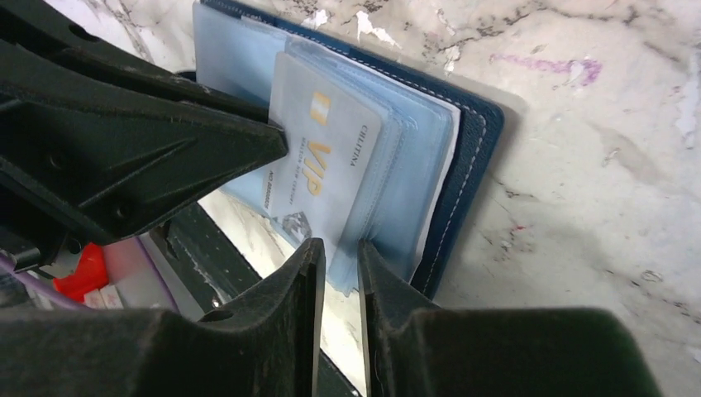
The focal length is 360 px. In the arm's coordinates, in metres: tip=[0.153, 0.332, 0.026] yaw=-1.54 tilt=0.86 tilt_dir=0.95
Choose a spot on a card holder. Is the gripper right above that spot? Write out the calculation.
Card holder: at (480, 113)
Going straight down, the gripper lands at: (345, 242)
Offset right in the image ≈ 0.050 m
Offset up in the image ≈ 0.057 m
Image right, in the arm's axes = (cos(yaw), sin(yaw)) = (cos(-1.54), sin(-1.54)) = (0.031, -1.000)
Image up, in the arm's axes = (-sin(yaw), cos(yaw)) = (1.000, 0.031)
Move = offset right × image right + offset up × image up = 0.050 × (0.031, -1.000) + 0.057 × (1.000, 0.031) = (0.059, -0.048) m
Target = tip + move = (0.153, 0.332) + (0.059, -0.048) = (0.212, 0.284) m
Length of the move = √(0.059² + (-0.048)²) = 0.076 m
Lined up (within 0.02 m)? 0.076 ≥ 0.02, so no
